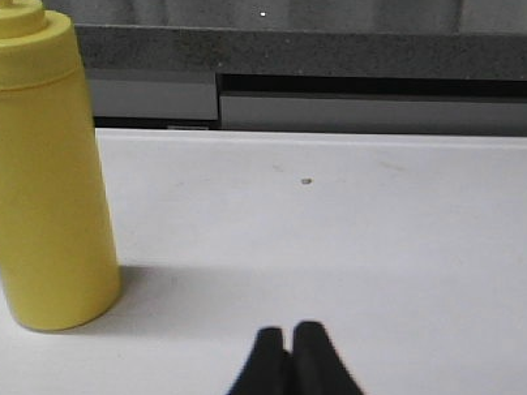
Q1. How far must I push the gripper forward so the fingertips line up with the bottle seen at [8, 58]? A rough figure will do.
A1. 18 cm

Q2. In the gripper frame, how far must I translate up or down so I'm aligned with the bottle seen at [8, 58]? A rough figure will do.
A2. 3 cm up

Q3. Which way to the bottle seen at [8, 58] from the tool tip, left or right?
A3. Left

